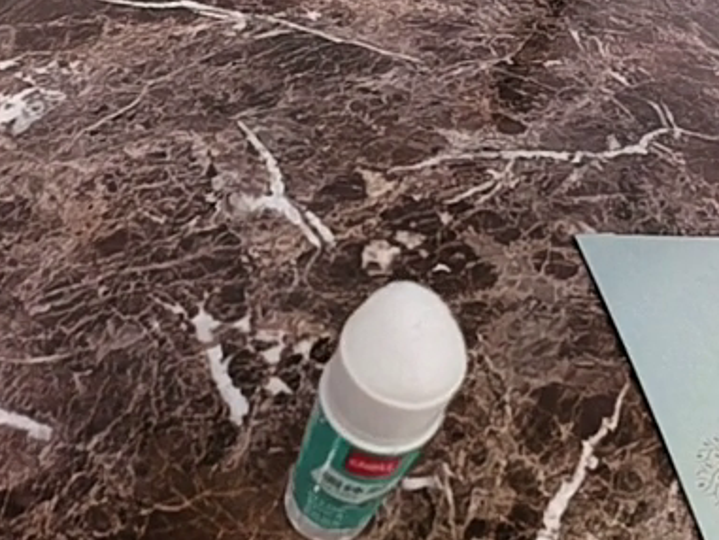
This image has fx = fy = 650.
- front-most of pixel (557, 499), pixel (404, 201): Pixel (557, 499).
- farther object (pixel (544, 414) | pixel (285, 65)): Pixel (285, 65).
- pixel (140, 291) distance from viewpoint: 19.6cm.
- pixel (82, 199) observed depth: 21.4cm.
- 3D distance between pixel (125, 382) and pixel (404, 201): 12.4cm.
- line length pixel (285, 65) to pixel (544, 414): 19.0cm.
